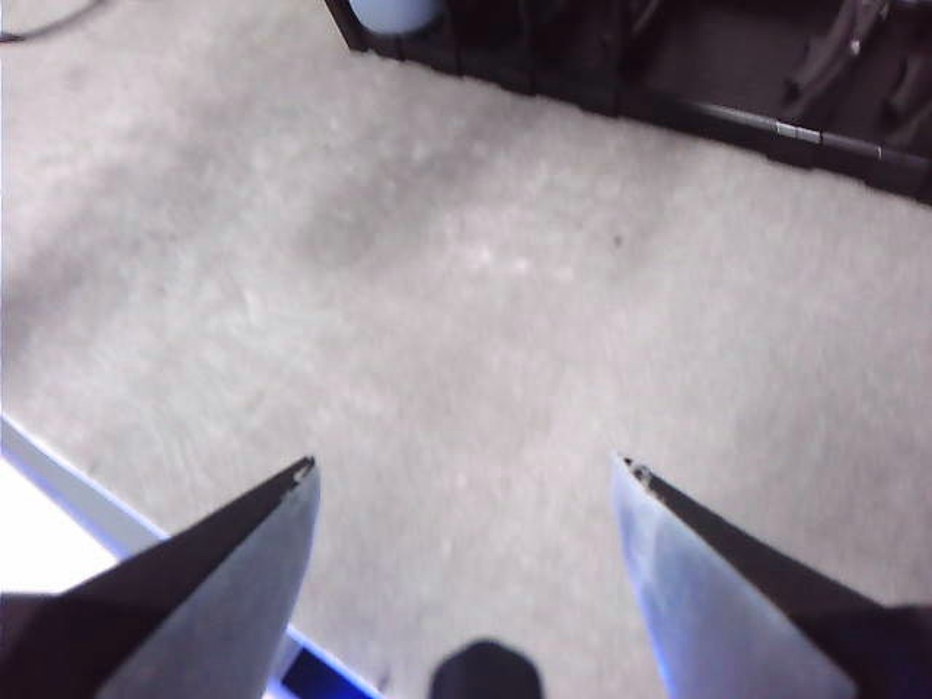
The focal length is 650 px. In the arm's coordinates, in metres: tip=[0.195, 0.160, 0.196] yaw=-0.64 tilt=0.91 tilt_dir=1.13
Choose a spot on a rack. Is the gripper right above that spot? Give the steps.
Rack: pixel (756, 72)
Going straight down, the gripper lands at: (573, 609)
Offset right in the picture: about 0.125 m
Offset up in the picture: about 0.286 m
Picture right, in the arm's axes = (cos(yaw), sin(yaw)) = (cos(-0.64), sin(-0.64)) = (0.802, -0.597)
Picture up, in the arm's axes = (-sin(yaw), cos(yaw)) = (0.597, 0.802)
Move = offset right * picture right + offset up * picture up = 0.125 * (0.802, -0.597) + 0.286 * (0.597, 0.802) = (0.271, 0.155) m
New position = tip + move = (0.195, 0.160) + (0.271, 0.155) = (0.466, 0.315) m
Distance to move = sqrt(0.271^2 + 0.155^2) = 0.312 m
Lined up (within 0.02 m)? 0.312 >= 0.02, so no
